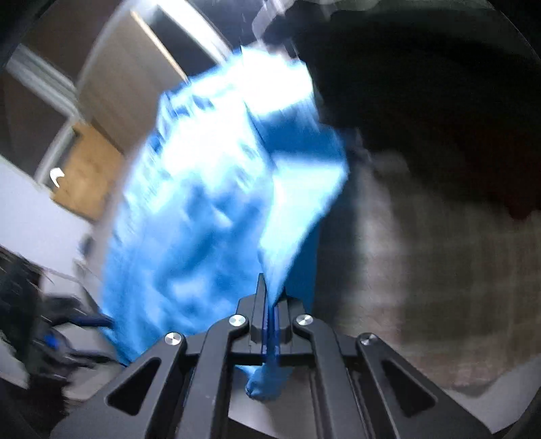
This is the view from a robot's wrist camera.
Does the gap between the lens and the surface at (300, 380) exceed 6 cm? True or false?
True.
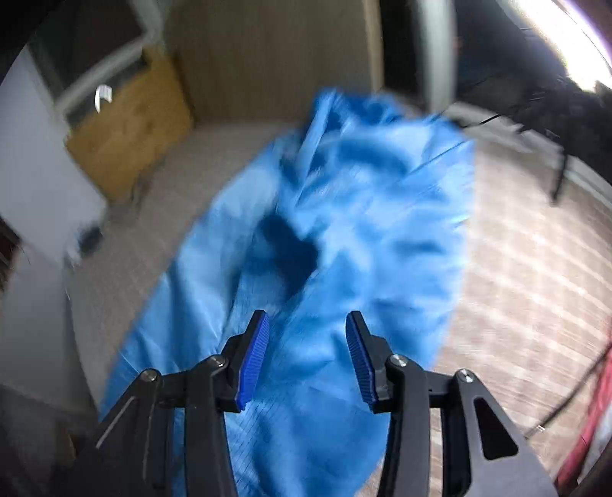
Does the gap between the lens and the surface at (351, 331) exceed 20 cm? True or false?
False.
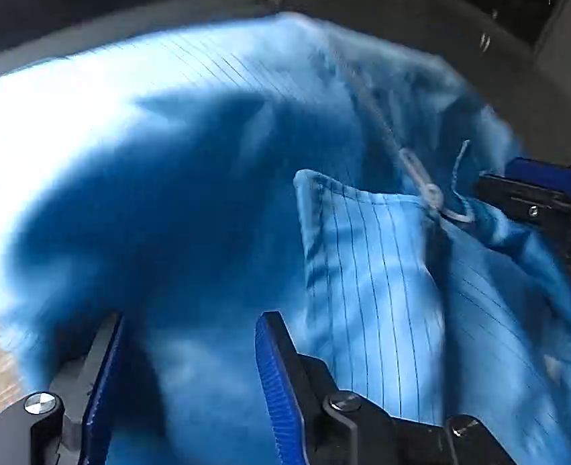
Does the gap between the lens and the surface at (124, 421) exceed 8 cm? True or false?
True.
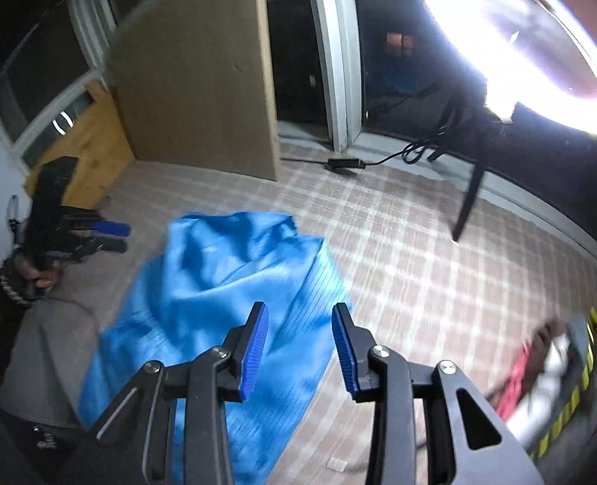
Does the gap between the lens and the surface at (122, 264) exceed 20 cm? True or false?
True.
